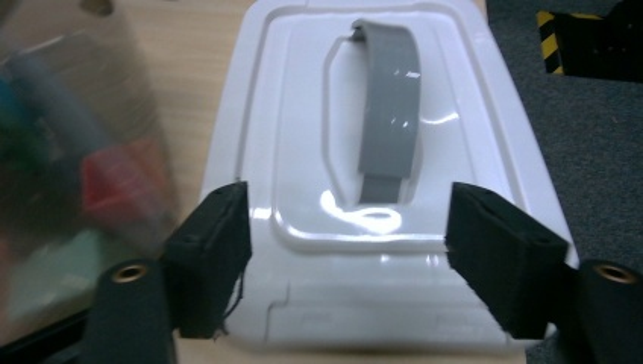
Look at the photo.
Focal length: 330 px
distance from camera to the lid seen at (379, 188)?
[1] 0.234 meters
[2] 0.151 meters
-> [2] 0.151 meters
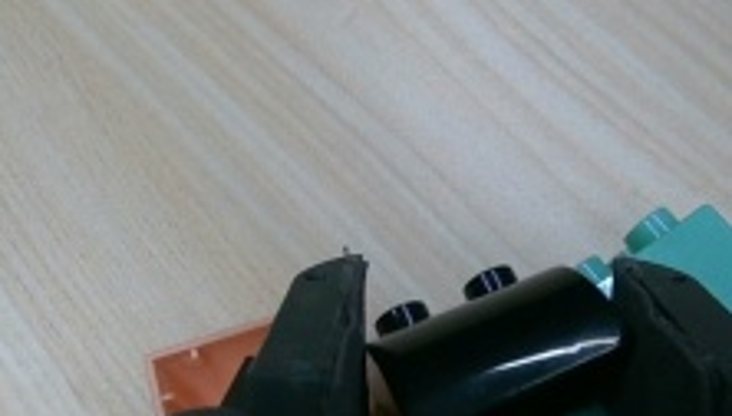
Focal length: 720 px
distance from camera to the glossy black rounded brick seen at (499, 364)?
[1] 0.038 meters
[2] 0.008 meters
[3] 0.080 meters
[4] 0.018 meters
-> [3] 0.080 meters
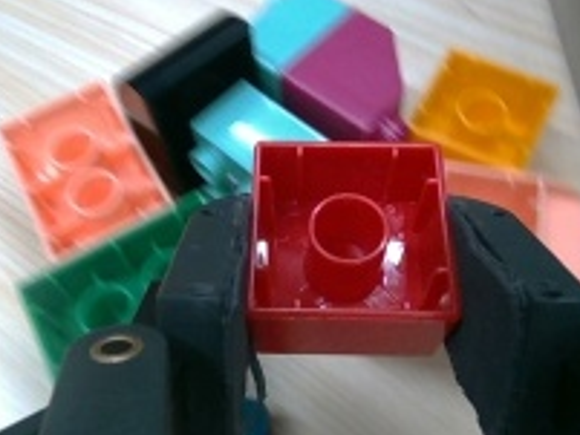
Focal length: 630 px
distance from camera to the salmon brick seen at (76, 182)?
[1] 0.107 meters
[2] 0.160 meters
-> [2] 0.160 meters
